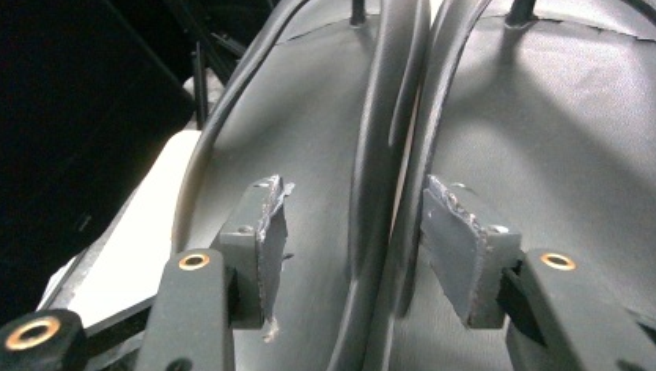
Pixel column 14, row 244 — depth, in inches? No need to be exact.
39 inches.

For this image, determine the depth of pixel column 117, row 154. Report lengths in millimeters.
1193 millimeters or so.

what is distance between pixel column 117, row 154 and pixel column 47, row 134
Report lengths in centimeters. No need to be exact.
~22 centimeters

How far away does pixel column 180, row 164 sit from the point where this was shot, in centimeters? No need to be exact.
Around 47 centimeters.

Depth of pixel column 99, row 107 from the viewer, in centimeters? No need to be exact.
It's roughly 110 centimeters from the lens.

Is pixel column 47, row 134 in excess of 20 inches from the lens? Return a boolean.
True

